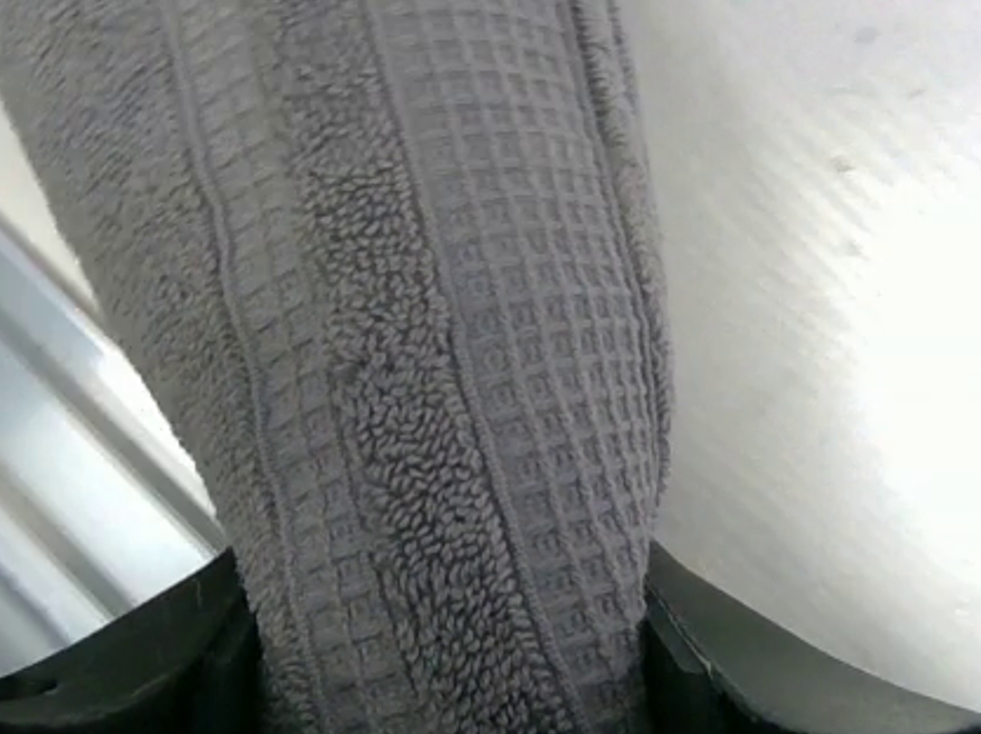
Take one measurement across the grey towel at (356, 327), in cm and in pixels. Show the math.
Real span ≈ 6.3 cm
Edge pixels: (163, 404), (649, 212)
Span in pixels = √((649 - 163)² + (404 - 212)²) = 523 px
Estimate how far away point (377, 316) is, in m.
0.093
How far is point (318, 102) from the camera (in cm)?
9.7
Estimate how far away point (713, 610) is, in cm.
9.7
